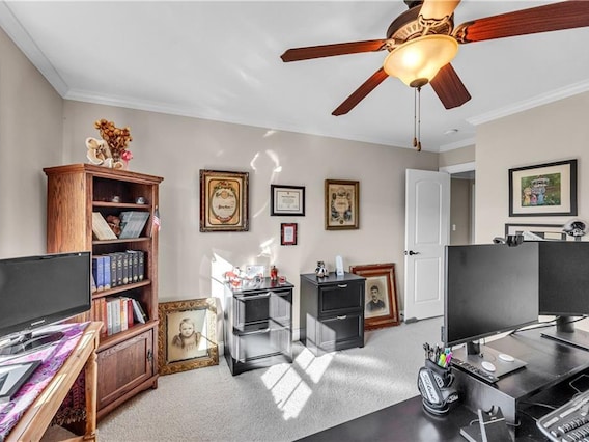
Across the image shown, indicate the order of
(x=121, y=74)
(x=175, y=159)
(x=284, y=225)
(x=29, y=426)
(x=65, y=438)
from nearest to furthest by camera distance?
1. (x=29, y=426)
2. (x=65, y=438)
3. (x=121, y=74)
4. (x=175, y=159)
5. (x=284, y=225)

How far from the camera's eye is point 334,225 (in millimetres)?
3538

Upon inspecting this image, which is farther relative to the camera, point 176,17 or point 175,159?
point 175,159

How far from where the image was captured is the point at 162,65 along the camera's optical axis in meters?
1.96

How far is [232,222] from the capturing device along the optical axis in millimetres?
2932

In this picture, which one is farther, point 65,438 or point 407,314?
point 407,314

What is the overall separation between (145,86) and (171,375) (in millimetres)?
2592

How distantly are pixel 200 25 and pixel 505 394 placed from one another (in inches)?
87.0

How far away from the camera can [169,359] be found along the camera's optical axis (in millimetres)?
2539

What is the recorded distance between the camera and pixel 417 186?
3962mm

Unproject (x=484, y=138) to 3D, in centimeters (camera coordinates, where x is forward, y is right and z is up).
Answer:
(312, 210, 91)

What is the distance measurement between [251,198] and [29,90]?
1.94 m

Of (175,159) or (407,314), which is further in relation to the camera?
(407,314)

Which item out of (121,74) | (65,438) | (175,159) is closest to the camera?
(65,438)

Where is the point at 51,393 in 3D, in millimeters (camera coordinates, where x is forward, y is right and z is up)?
(985, -921, -652)

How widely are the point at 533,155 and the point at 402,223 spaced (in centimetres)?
164

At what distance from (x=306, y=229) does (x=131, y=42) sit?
2410mm

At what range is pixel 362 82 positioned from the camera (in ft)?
7.37

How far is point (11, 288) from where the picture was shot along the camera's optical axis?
4.13ft

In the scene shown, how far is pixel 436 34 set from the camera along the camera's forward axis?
118 cm

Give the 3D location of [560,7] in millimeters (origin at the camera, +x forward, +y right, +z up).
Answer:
(1031, 958, 770)

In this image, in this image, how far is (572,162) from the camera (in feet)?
8.04

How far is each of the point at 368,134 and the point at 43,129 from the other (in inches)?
132
